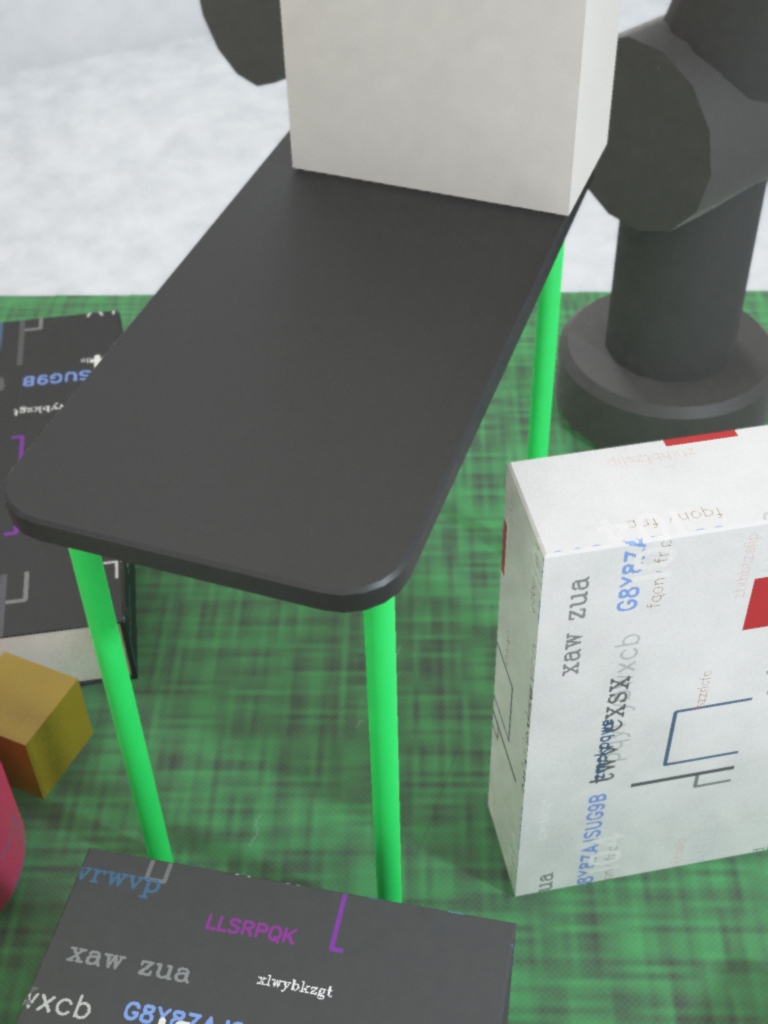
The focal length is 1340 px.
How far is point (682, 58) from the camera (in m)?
0.506
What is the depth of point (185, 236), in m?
2.297
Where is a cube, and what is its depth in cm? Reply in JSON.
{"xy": [39, 724], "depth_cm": 48.4}
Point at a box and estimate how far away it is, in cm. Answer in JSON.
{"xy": [632, 660], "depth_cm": 38.8}
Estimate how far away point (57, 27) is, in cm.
275.1
